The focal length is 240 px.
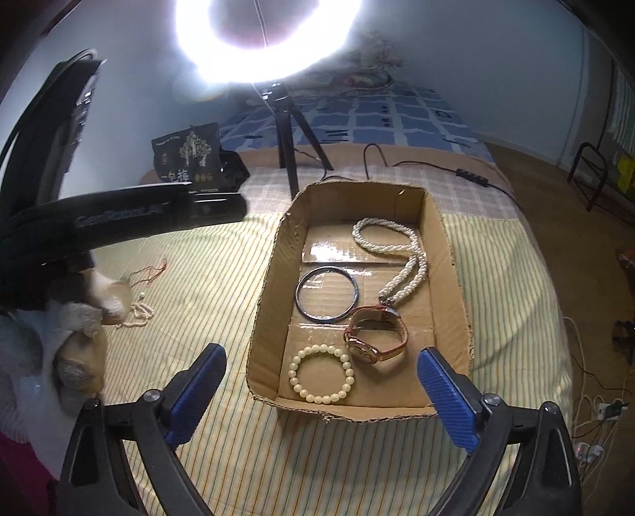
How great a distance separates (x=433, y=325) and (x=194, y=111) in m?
1.044

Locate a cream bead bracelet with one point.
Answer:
[322, 379]

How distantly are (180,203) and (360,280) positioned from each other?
225mm

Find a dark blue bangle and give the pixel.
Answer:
[328,294]

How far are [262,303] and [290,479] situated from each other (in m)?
0.170

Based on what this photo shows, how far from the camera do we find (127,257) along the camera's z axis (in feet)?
1.236

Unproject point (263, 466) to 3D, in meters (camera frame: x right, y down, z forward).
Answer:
(-0.053, 0.180, 0.175)

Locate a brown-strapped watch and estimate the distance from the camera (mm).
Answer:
(375,337), 236 mm

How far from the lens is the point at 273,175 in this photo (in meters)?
0.458

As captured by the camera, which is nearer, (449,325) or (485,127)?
(449,325)

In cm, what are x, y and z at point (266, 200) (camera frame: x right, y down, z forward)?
(-9.2, -13.3, 40.8)

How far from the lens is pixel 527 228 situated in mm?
319

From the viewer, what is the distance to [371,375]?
21.4 cm

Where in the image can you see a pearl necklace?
(415, 251)

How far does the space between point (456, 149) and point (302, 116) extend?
1.358 feet

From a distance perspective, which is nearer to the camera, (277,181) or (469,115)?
(277,181)

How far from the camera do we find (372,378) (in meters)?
0.212

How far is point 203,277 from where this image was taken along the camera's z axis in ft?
1.049

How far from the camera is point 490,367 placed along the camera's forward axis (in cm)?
20.0

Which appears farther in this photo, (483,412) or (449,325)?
(449,325)

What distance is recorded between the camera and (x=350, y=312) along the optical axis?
0.845 feet

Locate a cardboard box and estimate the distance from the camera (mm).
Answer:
(447, 256), 224 mm
